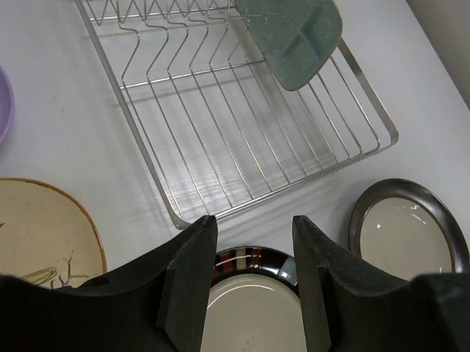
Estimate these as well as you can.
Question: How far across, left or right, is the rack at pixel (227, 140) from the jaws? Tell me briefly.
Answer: From here, 4.7 cm to the left.

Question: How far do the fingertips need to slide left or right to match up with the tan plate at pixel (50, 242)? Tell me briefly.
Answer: Maybe 21.5 cm to the left.

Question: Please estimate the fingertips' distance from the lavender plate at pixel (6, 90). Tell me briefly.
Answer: I estimate 37.4 cm.

